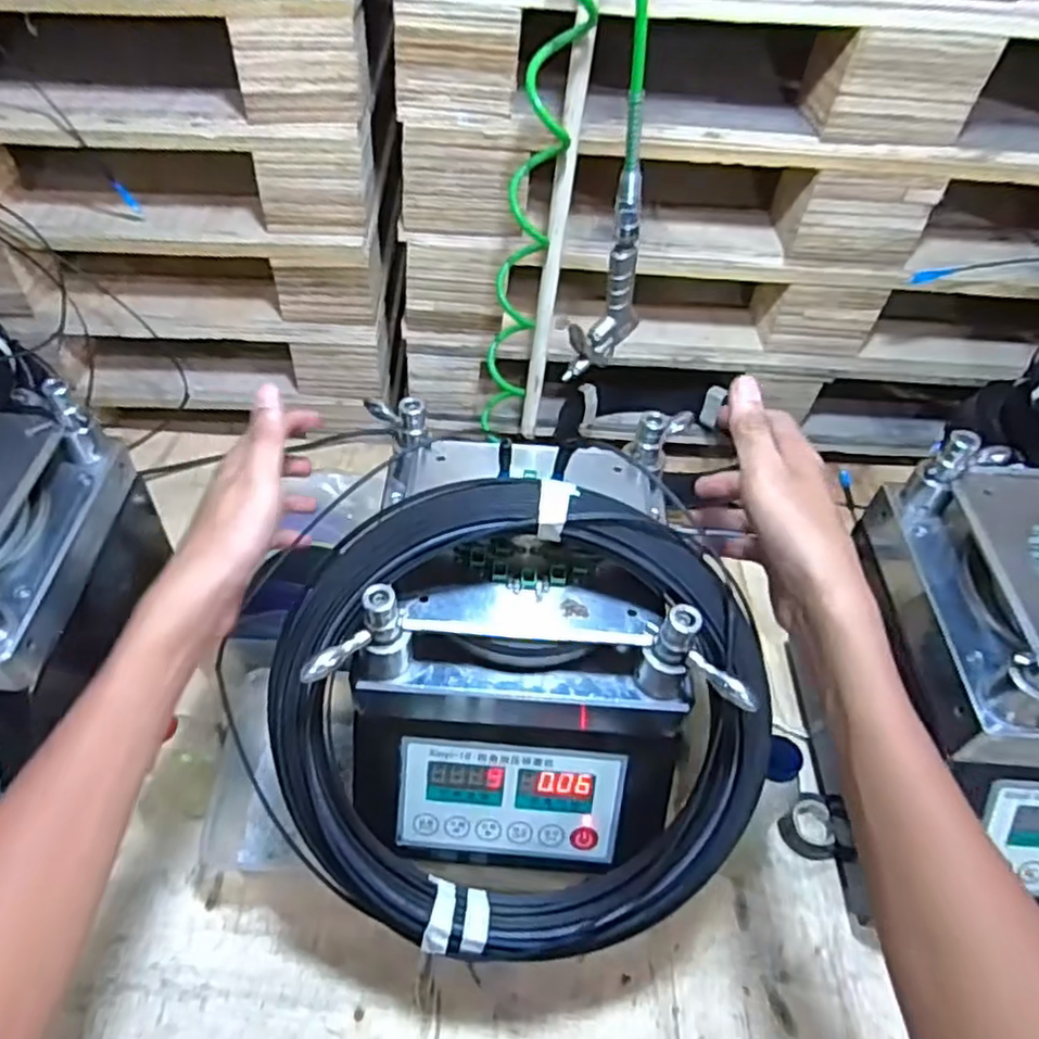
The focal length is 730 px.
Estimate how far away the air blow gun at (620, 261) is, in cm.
64.8
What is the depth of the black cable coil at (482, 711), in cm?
45.8
